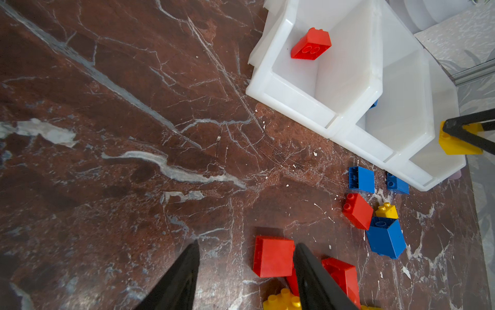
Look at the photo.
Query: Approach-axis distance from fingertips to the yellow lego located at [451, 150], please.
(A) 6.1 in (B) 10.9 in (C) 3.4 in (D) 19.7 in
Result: A
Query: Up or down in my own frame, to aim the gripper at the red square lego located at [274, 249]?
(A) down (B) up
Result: A
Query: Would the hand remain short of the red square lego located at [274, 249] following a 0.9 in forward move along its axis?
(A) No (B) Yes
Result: B
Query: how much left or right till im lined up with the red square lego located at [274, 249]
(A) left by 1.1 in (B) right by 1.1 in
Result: B
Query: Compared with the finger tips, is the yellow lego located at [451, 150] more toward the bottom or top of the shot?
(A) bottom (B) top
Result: B
